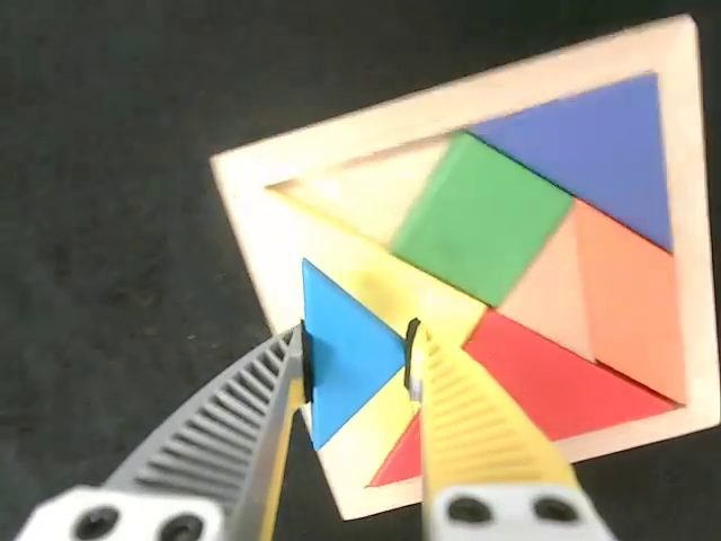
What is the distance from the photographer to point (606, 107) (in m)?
0.13

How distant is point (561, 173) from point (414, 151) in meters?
0.04

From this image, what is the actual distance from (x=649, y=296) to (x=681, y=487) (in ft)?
0.24

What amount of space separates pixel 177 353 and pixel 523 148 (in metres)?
0.11

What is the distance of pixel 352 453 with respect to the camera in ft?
0.52

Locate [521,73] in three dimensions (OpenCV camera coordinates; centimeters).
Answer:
(4.2, -4.6, 12.6)

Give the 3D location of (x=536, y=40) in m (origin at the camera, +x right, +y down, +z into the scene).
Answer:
(0.046, -0.055, 0.127)

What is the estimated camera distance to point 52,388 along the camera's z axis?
15.2 centimetres

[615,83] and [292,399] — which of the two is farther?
[615,83]

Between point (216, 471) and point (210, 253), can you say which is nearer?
point (216, 471)

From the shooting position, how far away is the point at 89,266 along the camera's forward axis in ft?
0.46

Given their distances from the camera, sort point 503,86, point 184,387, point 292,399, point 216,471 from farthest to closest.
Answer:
1. point 184,387
2. point 503,86
3. point 292,399
4. point 216,471

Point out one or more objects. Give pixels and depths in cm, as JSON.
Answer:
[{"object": "red triangle", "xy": [563, 378], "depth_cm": 15.2}, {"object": "square wooden tray", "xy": [451, 109], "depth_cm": 12.9}, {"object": "light blue triangle", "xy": [344, 351], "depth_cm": 12.3}, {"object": "green square", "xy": [481, 218], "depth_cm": 13.6}]

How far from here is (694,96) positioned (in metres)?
0.13

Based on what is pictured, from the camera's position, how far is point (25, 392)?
0.15m

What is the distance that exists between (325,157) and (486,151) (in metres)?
0.04

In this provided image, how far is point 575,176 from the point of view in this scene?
135 millimetres

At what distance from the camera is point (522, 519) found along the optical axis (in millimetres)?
70
